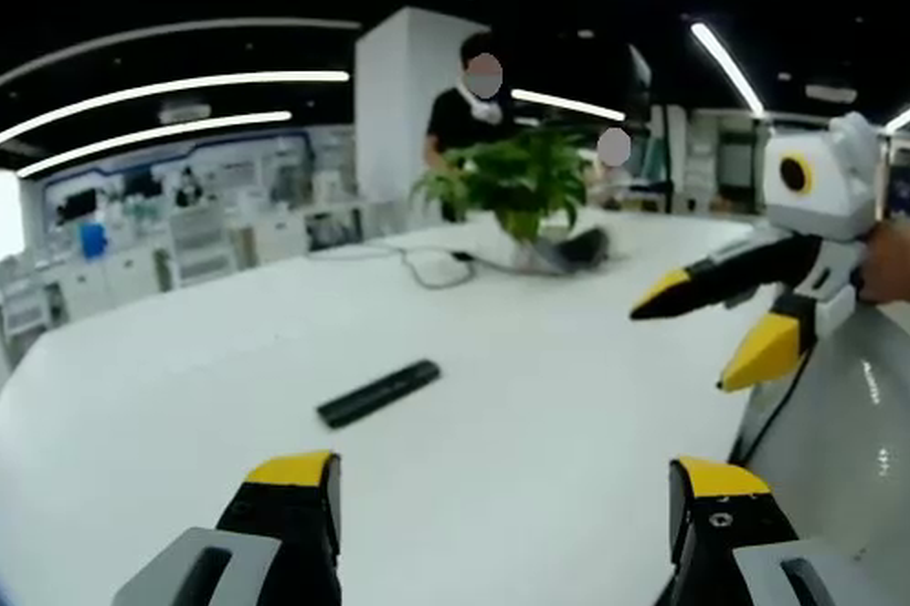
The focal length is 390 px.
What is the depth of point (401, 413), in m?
0.36
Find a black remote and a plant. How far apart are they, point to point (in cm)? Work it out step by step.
Black remote: pixel (340, 411), depth: about 34.0 cm
Plant: pixel (523, 177), depth: about 74.1 cm
Offset across the image: about 37.3 cm
Depth offset = 74.1 - 34.0 = 40.1 cm
Straight-line distance = sqrt(offset across the image^2 + depth offset^2) = sqrt(37.3^2 + 40.1^2) = 54.8 cm
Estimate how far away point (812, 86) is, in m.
3.08
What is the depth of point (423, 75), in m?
3.10
